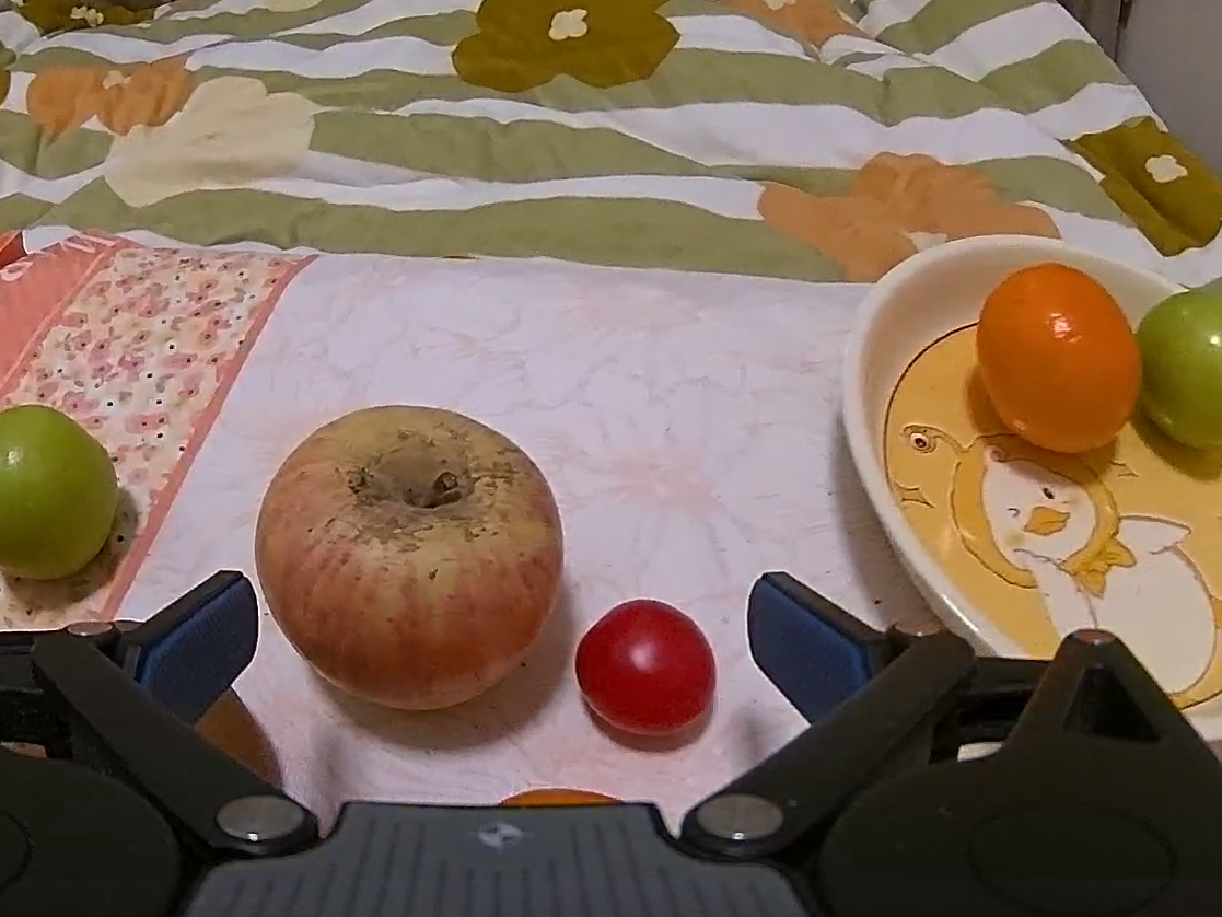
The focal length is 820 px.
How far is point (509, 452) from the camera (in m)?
0.189
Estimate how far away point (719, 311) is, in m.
0.294
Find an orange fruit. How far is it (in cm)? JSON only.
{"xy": [1060, 356], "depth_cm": 19.9}
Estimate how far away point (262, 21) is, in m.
1.065
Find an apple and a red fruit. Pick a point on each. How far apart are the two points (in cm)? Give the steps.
Apple: pixel (409, 553), depth ≈ 16.2 cm
Red fruit: pixel (644, 668), depth ≈ 17.7 cm
Difference across the image ≈ 6.0 cm
Depth difference = 17.7 - 16.2 = 1.5 cm
Distance = √(difference across the image² + depth difference²) = √(6.0² + 1.5²) = 6.2 cm
